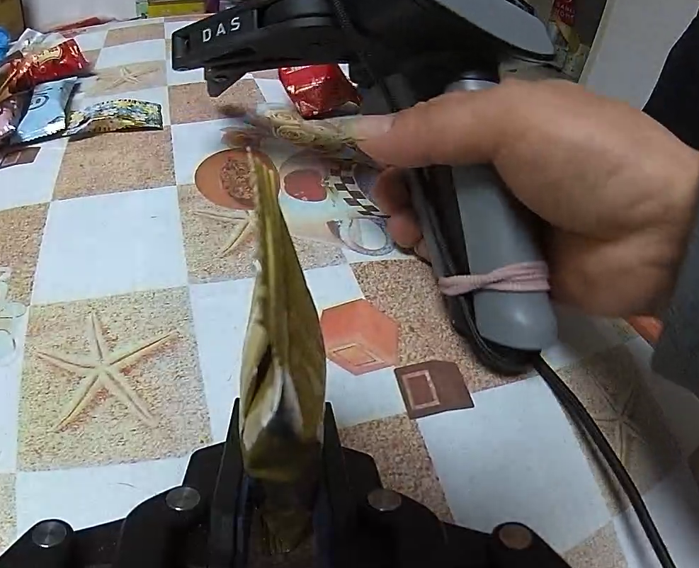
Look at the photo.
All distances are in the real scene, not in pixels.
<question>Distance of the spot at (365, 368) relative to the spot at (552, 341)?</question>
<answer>roughly 6.5 centimetres</answer>
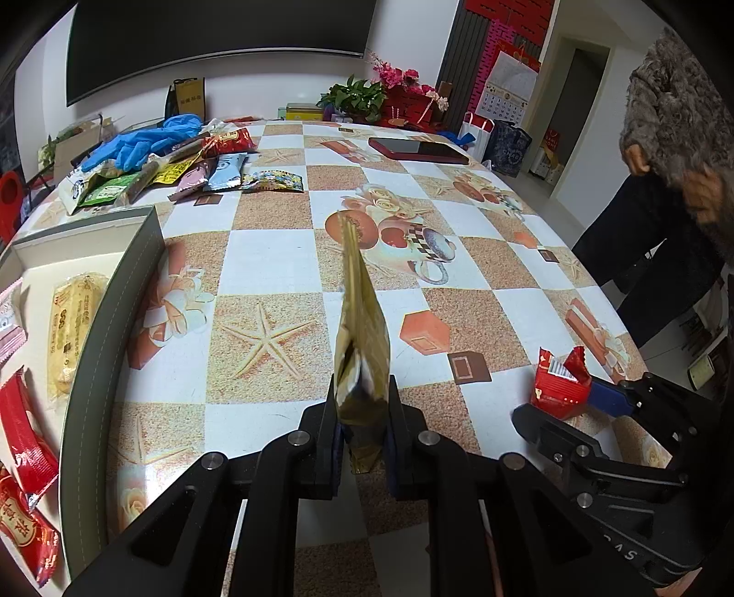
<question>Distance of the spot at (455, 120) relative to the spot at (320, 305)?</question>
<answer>roughly 151.3 centimetres</answer>
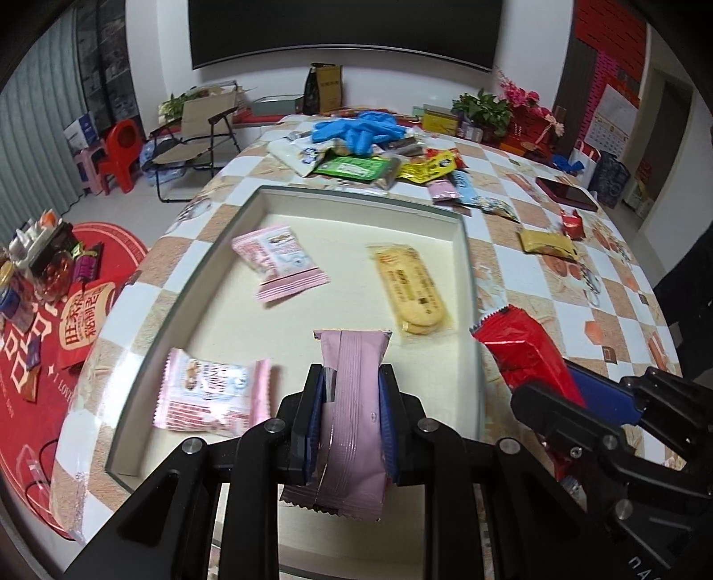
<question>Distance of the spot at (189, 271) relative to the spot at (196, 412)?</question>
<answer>roughly 12.6 centimetres</answer>
